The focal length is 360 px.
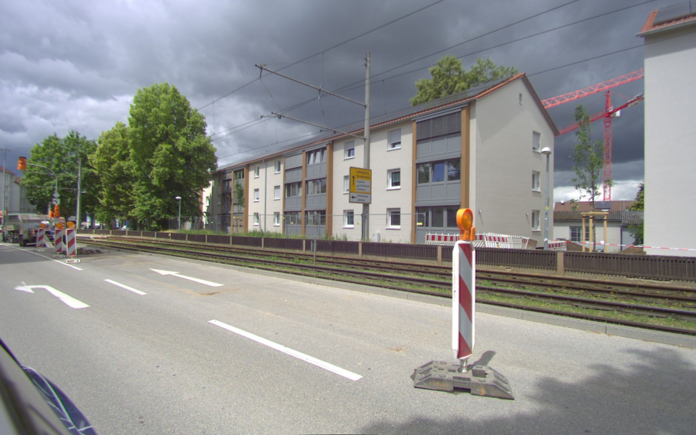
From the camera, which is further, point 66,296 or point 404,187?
point 404,187

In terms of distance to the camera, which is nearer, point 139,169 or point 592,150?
point 592,150

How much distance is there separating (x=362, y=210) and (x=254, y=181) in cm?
1845

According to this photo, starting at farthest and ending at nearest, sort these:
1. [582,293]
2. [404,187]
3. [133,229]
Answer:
1. [133,229]
2. [404,187]
3. [582,293]

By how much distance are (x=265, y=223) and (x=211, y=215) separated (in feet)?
52.7

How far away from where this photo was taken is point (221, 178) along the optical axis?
48.6 metres

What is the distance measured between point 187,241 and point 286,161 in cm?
1130

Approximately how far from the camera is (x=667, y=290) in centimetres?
837

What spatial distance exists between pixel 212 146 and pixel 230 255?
91.7 feet

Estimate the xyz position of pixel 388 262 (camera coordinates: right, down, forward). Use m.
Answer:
(1.78, 1.76, 13.99)

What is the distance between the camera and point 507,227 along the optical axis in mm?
21717

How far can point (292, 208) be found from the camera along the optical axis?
33527mm

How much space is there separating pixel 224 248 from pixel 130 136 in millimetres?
23780

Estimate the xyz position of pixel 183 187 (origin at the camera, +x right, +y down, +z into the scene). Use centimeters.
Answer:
(-2093, -361, 4750)

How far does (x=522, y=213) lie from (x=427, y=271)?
13.8 m

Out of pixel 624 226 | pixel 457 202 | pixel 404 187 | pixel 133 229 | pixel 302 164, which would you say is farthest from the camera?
pixel 133 229

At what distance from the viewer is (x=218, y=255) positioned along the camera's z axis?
19.0 m

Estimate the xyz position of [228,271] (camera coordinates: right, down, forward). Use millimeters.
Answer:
(-3474, 1647, 11063)

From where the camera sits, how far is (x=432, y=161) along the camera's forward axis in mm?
21177

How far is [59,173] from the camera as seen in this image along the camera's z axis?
52.1 meters

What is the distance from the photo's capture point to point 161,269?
1218 centimetres

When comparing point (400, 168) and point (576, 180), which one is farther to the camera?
point (400, 168)

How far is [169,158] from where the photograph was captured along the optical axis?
3999 cm
